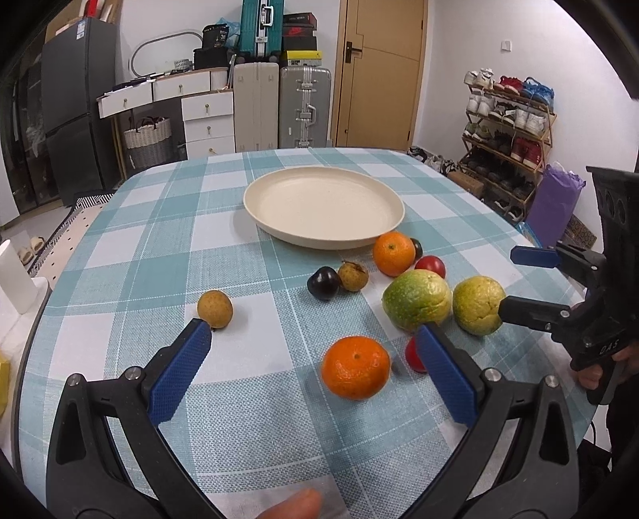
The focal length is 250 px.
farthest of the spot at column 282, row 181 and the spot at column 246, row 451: the spot at column 282, row 181
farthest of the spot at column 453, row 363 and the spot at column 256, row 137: the spot at column 256, row 137
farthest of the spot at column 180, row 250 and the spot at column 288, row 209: the spot at column 288, row 209
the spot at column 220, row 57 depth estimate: 53 inches
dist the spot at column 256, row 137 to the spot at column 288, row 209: 64 inches
